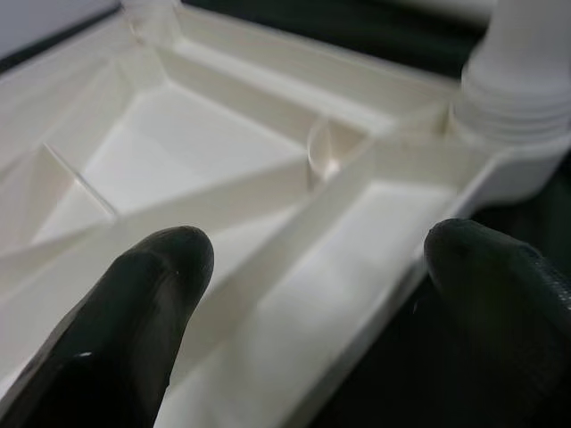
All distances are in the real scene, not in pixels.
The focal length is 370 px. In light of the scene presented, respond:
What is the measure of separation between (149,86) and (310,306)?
9.03 inches

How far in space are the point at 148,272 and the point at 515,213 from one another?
151mm

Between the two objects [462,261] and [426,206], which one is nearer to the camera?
[462,261]

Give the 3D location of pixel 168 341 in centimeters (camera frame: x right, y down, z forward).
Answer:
(-2.3, 2.5, 6.9)

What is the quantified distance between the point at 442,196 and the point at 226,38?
0.195m

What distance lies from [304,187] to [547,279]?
13.2cm

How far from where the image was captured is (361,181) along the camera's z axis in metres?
0.175

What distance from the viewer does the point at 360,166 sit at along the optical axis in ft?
0.563

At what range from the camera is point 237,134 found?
23.7cm

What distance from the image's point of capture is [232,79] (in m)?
0.247

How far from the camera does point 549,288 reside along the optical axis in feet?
0.207

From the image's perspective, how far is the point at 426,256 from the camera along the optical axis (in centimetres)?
10.6

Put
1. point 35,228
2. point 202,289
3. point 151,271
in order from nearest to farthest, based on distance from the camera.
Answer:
point 151,271, point 202,289, point 35,228

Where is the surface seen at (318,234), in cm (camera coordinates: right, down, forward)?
(1.4, 1.0, 16.6)

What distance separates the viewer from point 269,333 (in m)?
0.142

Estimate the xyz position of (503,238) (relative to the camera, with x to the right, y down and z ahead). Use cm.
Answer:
(4.6, 0.5, 7.7)

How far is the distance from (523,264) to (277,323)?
97 millimetres

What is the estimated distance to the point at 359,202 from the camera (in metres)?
0.173

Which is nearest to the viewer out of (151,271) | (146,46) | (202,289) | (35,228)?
(151,271)

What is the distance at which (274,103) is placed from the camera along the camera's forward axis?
226mm

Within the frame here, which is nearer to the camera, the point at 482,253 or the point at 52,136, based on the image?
the point at 482,253

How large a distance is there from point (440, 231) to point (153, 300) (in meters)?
0.071
